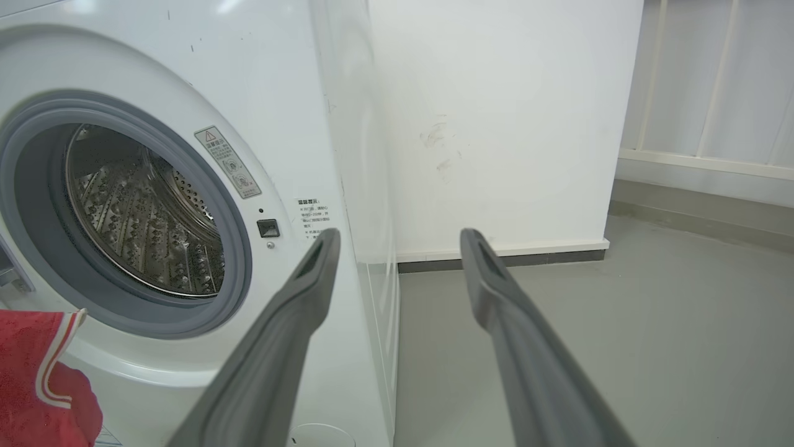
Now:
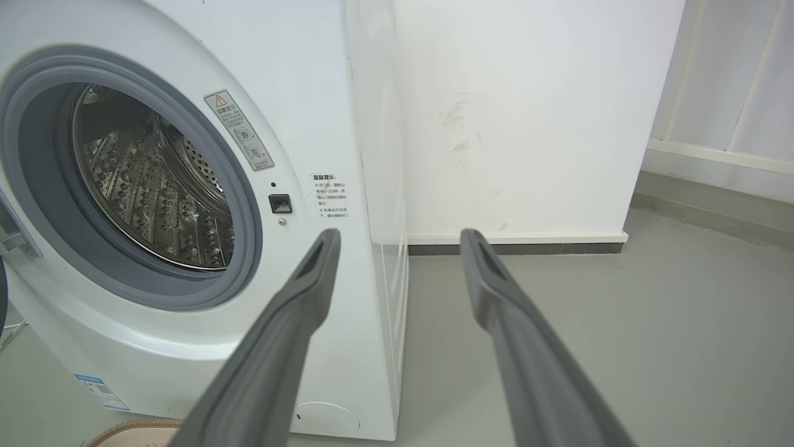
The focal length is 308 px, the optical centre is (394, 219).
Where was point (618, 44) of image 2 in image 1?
[582, 64]
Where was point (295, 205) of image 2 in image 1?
[282, 229]
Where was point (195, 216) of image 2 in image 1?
[185, 244]
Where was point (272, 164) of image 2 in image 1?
[259, 191]
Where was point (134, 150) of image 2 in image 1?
[124, 183]
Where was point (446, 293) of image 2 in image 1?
[437, 308]
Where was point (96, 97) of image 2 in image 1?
[87, 134]
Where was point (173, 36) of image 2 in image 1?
[164, 79]
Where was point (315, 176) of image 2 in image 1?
[300, 201]
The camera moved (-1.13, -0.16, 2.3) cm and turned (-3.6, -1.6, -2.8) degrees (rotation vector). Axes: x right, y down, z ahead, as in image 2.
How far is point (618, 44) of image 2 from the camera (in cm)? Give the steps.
Match in image 1: (582, 64)
Lens distortion: small
Corrected for the turn = (582, 64) rotated by (3.6, 1.6, 2.8) degrees = (609, 46)
Shift in x = 609 − 618 = -9 px, too small to triangulate
Depth ≈ 71.1 cm
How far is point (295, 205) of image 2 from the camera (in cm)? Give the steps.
Match in image 1: (282, 229)
Lens distortion: small
Corrected for the turn = (282, 229) rotated by (3.6, 1.6, 2.8) degrees = (292, 204)
Shift in x = 292 − 295 = -3 px, too small to triangulate
Depth ≈ 33.9 cm
